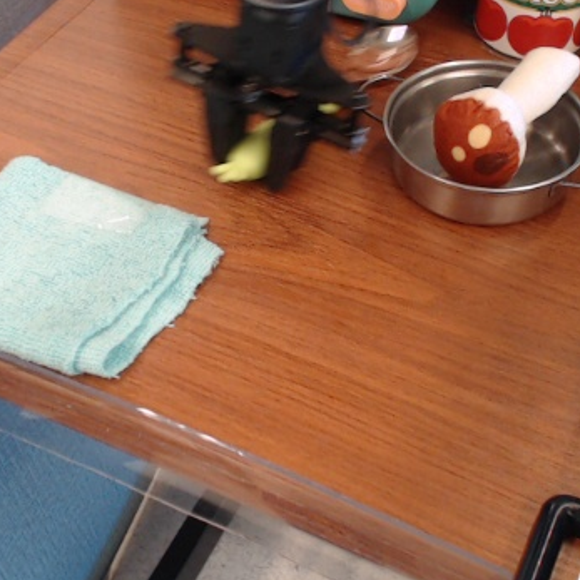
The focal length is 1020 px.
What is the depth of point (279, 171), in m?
0.498
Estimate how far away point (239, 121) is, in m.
0.518
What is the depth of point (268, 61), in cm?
46.1
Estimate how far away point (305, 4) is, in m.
0.435
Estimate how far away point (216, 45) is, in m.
0.479
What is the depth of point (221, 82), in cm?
48.4
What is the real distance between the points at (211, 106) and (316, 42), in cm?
5.9
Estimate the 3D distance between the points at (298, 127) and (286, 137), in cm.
1.0
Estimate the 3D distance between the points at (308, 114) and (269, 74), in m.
0.026
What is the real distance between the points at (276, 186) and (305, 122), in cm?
4.6
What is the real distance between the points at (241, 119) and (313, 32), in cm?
6.7
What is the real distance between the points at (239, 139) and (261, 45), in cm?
8.2
